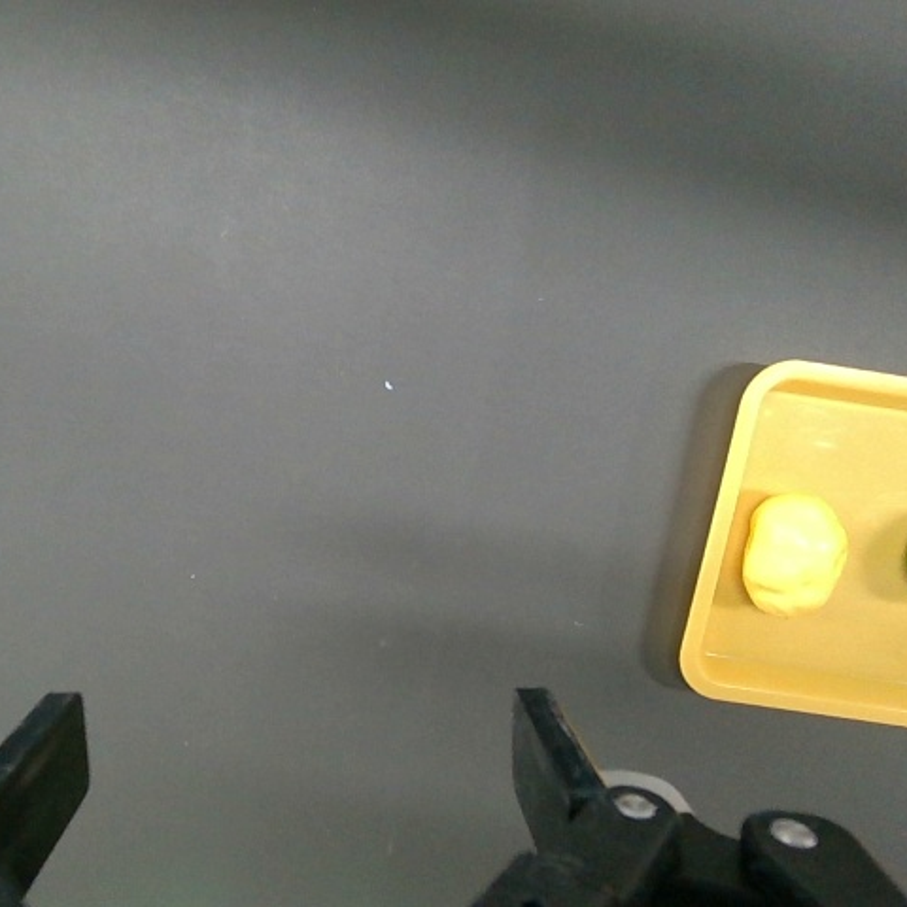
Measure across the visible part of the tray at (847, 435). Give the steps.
True size ≈ 26.2 cm
Edges: (810, 710), (858, 372)
Size in the image = √((858 - 810)² + (710 - 372)²) = 341 px
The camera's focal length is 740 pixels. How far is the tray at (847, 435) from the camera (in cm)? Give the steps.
Depth = focal length · true size / size in the image = 740 · 26.2 / 341 = 56.9 cm
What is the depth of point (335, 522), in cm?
57.3
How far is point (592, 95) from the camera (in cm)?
51.8
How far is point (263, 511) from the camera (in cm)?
57.2
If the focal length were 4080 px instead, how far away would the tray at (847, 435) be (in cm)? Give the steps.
Depth = focal length · true size / size in the image = 4080 · 26.2 / 341 = 313.5 cm
